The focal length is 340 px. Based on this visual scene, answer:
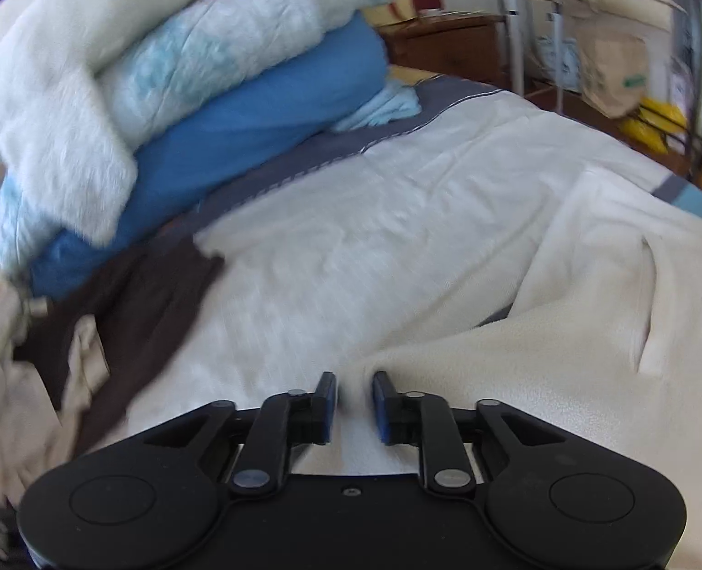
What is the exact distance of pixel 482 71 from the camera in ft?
2.81

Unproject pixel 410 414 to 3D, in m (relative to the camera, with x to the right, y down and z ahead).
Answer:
(0.017, 0.037, 0.093)

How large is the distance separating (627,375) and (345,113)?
475 mm

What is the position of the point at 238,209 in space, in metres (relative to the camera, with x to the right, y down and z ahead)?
(-0.144, -0.098, 0.415)

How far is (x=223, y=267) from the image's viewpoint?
34.1 centimetres

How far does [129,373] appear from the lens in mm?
289

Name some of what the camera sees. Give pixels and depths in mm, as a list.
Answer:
- white garment (583,306): 169 mm

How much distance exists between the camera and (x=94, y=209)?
331 millimetres

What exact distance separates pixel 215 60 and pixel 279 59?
0.08 metres

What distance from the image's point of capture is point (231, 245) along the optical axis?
37.1 centimetres

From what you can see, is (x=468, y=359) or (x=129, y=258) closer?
(x=468, y=359)

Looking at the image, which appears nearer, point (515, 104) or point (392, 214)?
point (392, 214)

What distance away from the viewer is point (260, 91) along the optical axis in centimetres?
37.5

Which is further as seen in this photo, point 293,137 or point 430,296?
point 293,137

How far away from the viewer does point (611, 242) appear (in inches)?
8.39

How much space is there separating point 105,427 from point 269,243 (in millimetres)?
267

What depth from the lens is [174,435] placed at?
0.236ft

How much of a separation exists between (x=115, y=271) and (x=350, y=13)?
1.494ft
